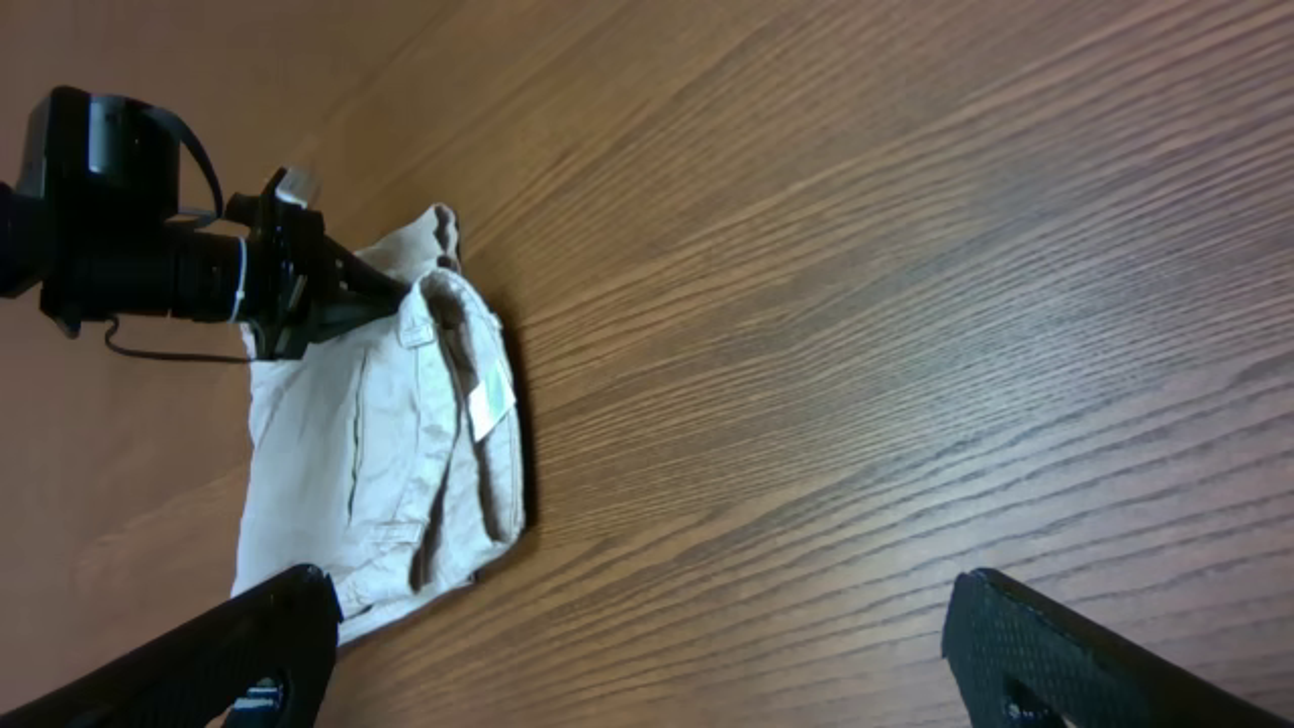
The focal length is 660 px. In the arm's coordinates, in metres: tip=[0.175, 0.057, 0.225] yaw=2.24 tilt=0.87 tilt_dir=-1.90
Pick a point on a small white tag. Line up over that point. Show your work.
Small white tag: pixel (492, 401)
Going straight down, the gripper lands at: (930, 565)
Error right in the picture ≈ -0.266 m
Error up in the picture ≈ 0.099 m
Picture right, in the arm's axes = (cos(yaw), sin(yaw)) = (cos(2.24), sin(2.24)) = (-0.620, 0.784)
Picture up, in the arm's axes = (-sin(yaw), cos(yaw)) = (-0.784, -0.620)
Move = error right × picture right + error up × picture up = -0.266 × (-0.620, 0.784) + 0.099 × (-0.784, -0.620) = (0.087, -0.270) m
Target = tip + move = (0.175, 0.057) + (0.087, -0.270) = (0.262, -0.213) m
Length of the move = √(0.087² + (-0.270)²) = 0.284 m
Already lined up (within 0.02 m)? 0.284 ≥ 0.02, so no
